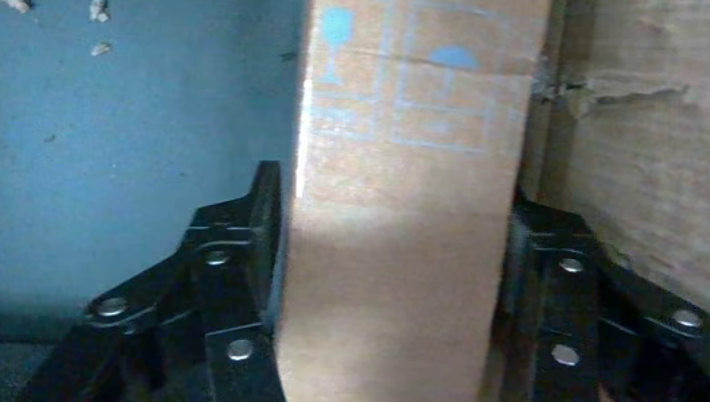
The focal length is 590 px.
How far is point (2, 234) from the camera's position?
0.28 metres

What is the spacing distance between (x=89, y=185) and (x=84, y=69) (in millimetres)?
55

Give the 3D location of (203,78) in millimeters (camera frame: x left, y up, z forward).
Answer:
(71, 57, 271)

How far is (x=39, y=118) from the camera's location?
0.27m

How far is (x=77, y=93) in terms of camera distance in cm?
26.6

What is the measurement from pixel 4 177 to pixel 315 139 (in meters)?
0.22

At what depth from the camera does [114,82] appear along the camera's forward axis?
10.51 inches

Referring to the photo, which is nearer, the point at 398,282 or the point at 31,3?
the point at 398,282

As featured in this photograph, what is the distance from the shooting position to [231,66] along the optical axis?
10.66 inches

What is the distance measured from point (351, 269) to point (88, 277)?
20.9 cm

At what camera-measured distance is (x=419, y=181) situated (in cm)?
12.9

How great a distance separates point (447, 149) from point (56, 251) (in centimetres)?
23.2

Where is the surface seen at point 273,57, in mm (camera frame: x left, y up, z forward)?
(38, 67, 271)

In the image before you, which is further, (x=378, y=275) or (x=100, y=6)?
(x=100, y=6)

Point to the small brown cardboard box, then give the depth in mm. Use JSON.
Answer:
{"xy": [423, 109], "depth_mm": 125}

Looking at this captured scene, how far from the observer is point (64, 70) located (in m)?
0.26

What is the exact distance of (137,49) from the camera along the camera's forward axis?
0.864 ft
